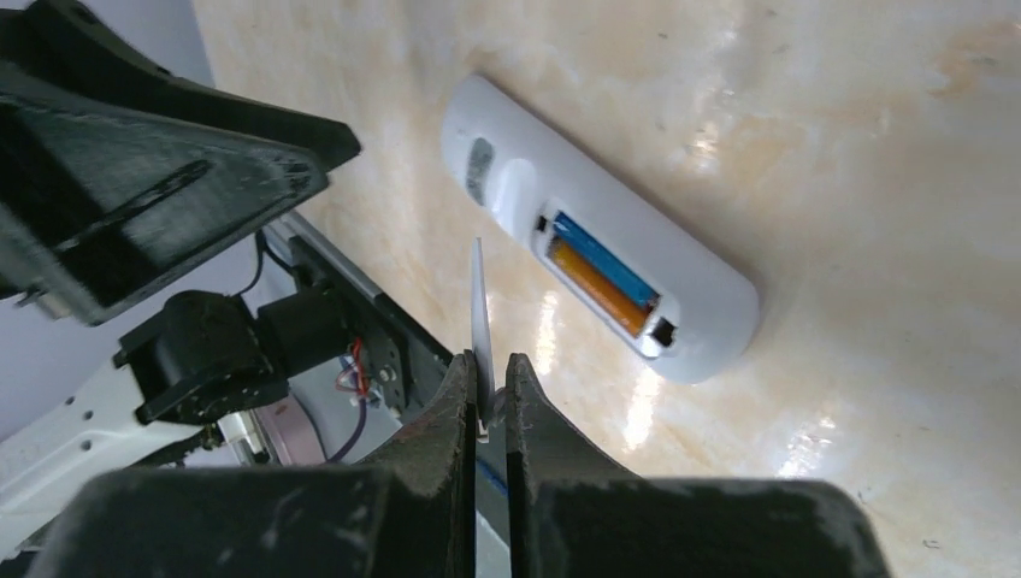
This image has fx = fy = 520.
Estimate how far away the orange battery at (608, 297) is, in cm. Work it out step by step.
True size ≈ 4.3 cm
Endpoints: (549, 246), (642, 327)
Apparent size = sqrt((642 - 549)^2 + (327 - 246)^2) = 123 px
Distance = focal length * true size / apparent size = 520 * 4.3 / 123 = 18.2 cm
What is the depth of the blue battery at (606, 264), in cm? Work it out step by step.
True size ≈ 4.4 cm
Endpoints: (554, 219), (653, 304)
Apparent size = sqrt((653 - 554)^2 + (304 - 219)^2) = 130 px
Distance = focal length * true size / apparent size = 520 * 4.4 / 130 = 17.6 cm
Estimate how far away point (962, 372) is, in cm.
11.9
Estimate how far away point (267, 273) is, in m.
0.62
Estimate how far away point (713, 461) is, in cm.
19.1
